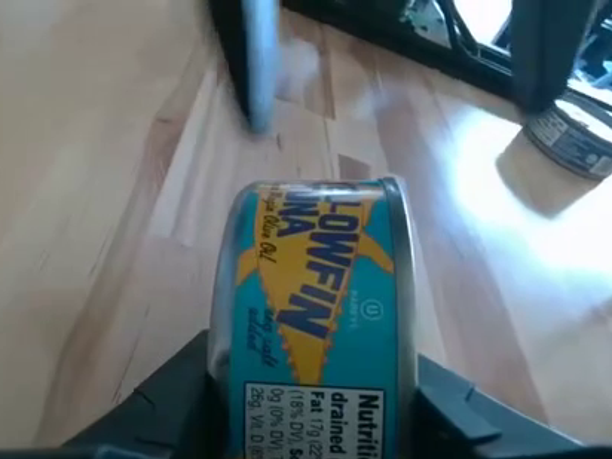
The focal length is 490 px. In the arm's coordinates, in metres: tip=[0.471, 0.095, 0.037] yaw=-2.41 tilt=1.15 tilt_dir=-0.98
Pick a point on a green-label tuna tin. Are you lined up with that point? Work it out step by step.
Green-label tuna tin: pixel (311, 355)
Spot straight below the gripper: (298, 352)
Gap right in the image: about -0.010 m (as if seen from straight overhead; perspective puts the point's pixel right of the landing spot)
Gap up in the image: about -0.020 m
Image right, in the arm's axes = (cos(yaw), sin(yaw)) = (cos(-2.41), sin(-2.41)) = (-0.744, -0.668)
Image up, in the arm's axes = (-sin(yaw), cos(yaw)) = (0.668, -0.744)
Move = gap right * image right + gap up * image up = -0.010 * (-0.744, -0.668) + (-0.020) * (0.668, -0.744) = (-0.006, 0.022) m
Target = tip + move = (0.471, 0.095) + (-0.006, 0.022) = (0.465, 0.117) m
Distance to move = sqrt((-0.006)^2 + 0.022^2) = 0.023 m
Lined up (within 0.02 m)? 0.023 >= 0.02, so no
